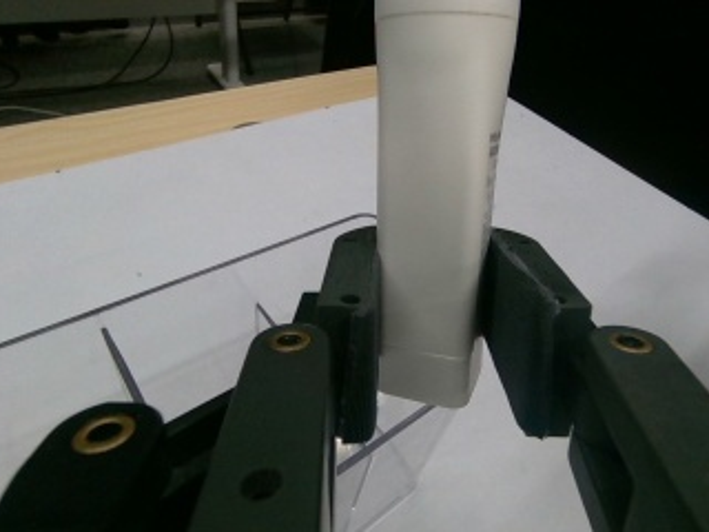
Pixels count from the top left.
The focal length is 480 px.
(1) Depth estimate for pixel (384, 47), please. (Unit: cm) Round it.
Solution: 9 centimeters.
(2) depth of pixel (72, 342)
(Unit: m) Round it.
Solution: 0.12 meters.
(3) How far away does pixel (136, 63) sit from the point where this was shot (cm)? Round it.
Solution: 167 centimeters.
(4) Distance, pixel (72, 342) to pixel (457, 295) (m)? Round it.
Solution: 0.09 meters.
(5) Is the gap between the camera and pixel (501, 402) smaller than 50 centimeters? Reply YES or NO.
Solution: YES.
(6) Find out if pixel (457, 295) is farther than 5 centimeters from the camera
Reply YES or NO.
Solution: YES.
